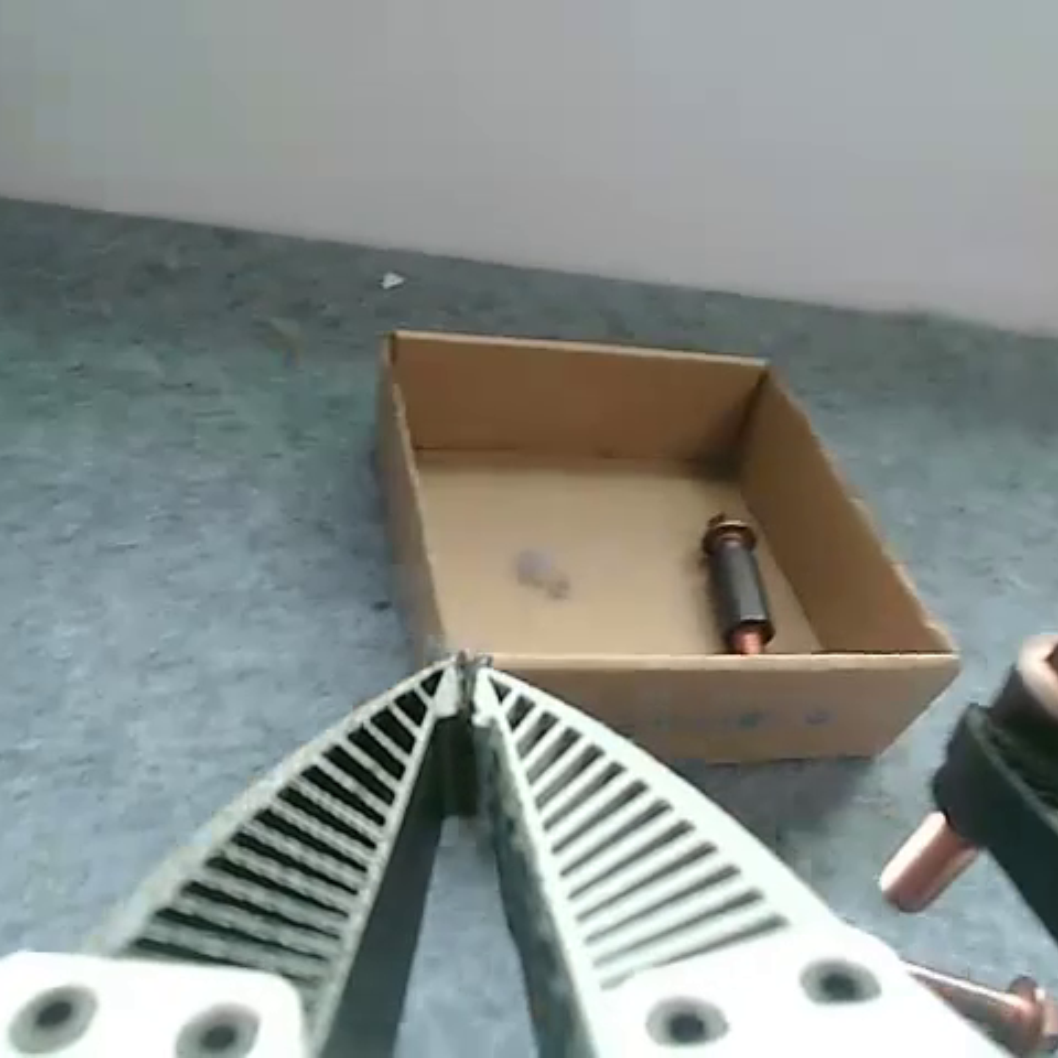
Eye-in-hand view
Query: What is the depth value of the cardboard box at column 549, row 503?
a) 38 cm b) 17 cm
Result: a
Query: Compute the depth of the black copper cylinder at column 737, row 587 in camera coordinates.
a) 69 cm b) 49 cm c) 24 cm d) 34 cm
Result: d
